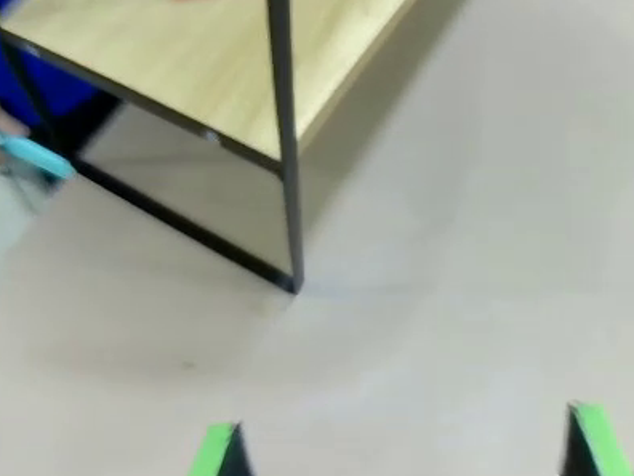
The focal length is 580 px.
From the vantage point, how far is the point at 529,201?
418 mm

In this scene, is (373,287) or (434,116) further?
(434,116)

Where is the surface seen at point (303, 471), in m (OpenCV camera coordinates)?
(-0.010, 0.144, 0.339)

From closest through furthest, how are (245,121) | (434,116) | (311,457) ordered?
1. (245,121)
2. (311,457)
3. (434,116)

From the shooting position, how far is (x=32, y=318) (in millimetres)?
379

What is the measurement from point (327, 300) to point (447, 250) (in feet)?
0.30

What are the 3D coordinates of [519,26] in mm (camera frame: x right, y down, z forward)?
(185, -198, 494)

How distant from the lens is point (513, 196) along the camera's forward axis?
419 mm

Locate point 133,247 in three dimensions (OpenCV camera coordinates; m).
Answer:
(-0.131, 0.006, 0.401)

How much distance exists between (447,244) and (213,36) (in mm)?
220

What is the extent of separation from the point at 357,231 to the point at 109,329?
0.606ft

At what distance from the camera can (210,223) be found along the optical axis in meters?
0.41

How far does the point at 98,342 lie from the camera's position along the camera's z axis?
37.2 cm

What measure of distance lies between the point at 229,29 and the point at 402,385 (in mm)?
237

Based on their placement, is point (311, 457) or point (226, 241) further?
point (226, 241)

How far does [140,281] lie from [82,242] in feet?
0.19

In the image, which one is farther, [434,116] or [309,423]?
[434,116]

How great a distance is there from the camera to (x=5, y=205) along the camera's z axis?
4.687 ft

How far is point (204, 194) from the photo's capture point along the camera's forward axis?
0.42m

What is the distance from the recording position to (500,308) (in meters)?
0.38

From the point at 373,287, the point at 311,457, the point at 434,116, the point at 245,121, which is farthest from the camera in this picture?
the point at 434,116

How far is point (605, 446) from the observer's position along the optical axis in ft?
0.35

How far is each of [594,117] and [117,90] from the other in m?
0.38
